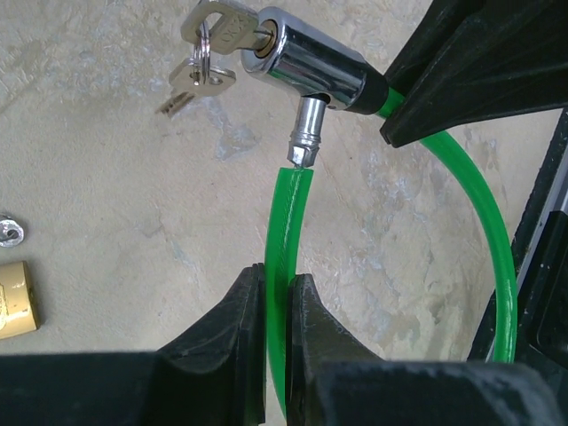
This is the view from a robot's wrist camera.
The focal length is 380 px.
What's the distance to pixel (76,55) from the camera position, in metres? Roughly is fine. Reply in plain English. It's about 0.23 metres away.
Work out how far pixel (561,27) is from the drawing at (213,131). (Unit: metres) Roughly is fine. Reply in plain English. I don't see any drawing in this image.
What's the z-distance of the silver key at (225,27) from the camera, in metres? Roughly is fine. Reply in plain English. The depth is 0.11 metres.
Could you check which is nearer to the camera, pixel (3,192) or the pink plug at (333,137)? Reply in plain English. I can't see the pink plug here.
